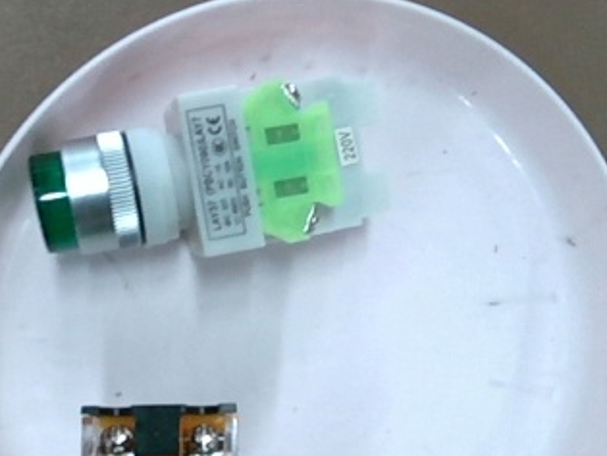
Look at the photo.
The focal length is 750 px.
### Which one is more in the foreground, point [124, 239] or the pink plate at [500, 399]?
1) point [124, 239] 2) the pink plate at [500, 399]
1

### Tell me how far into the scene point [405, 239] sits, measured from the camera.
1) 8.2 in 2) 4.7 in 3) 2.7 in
1

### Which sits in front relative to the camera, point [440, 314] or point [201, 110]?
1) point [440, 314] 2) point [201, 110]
2

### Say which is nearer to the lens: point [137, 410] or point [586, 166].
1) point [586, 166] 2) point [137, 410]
2

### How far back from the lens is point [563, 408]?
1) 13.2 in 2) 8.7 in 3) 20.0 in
2

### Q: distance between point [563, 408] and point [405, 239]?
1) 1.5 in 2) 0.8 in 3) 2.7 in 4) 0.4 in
3

